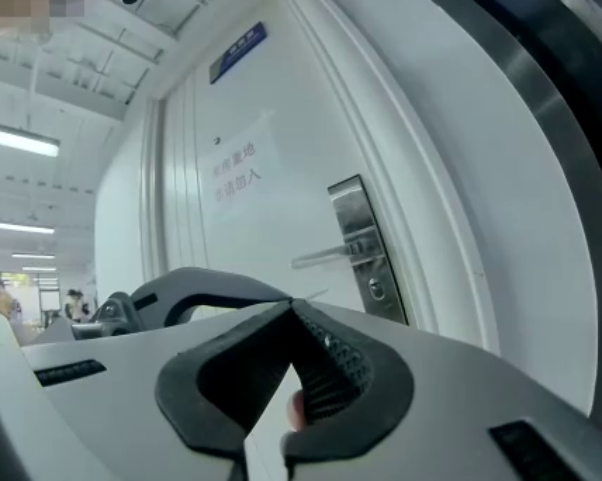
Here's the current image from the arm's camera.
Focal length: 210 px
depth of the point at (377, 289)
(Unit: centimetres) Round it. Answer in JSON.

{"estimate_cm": 37}

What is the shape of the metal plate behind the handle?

The metal plate is a long, narrow rectangle.

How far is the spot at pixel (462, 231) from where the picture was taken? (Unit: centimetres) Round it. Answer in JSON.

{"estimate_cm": 26}

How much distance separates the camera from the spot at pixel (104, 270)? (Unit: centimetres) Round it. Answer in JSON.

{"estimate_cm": 120}

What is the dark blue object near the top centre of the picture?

A sign plate

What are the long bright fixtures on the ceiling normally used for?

Lighting the room

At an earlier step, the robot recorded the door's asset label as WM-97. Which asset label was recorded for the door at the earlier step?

The asset label recorded for the door was WM-97.

